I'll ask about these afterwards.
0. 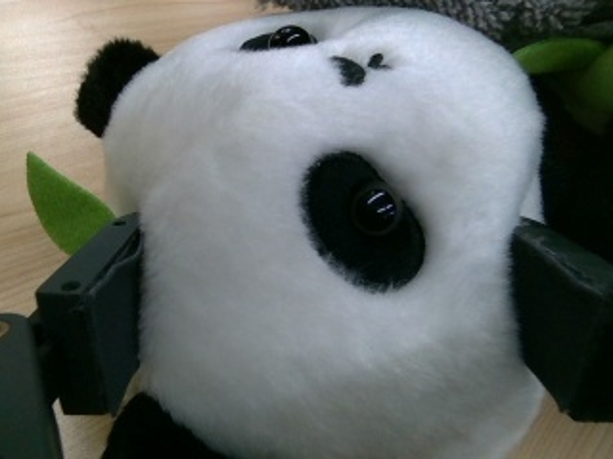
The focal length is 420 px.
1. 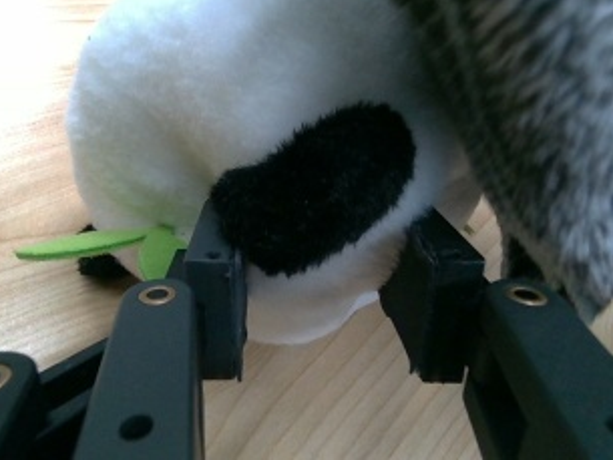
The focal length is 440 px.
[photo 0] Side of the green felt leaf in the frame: right.
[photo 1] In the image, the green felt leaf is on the left.
